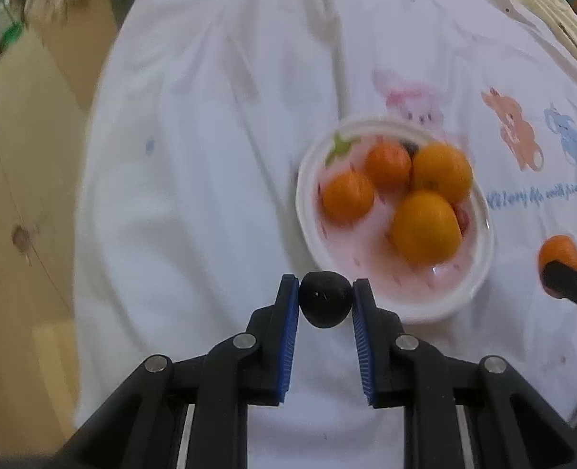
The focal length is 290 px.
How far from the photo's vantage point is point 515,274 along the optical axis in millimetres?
235

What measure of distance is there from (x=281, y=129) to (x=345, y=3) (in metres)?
0.243

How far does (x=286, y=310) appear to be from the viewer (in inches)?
3.84

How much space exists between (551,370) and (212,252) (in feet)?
1.208

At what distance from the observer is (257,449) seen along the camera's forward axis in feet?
0.558

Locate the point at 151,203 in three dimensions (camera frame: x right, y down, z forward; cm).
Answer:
(-10.4, -2.2, 20.4)

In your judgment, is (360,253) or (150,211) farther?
(360,253)

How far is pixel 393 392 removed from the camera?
6.4 centimetres

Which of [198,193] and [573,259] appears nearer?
[573,259]

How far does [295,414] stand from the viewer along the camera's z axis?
0.186 metres

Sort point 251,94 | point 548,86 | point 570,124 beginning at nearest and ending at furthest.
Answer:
point 251,94, point 570,124, point 548,86

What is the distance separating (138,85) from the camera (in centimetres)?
24.7

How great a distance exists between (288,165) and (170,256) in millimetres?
123

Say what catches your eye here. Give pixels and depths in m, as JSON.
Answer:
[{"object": "dark plum", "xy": [325, 298], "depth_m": 0.114}, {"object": "plate", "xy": [475, 288], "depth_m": 0.216}, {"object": "white cloth", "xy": [208, 173], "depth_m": 0.225}]

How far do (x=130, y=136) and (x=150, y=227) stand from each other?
0.091 m

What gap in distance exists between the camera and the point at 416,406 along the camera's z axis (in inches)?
2.14

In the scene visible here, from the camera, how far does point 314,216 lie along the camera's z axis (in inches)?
9.11

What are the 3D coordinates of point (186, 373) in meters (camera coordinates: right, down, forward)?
(-0.031, 0.041, 0.077)
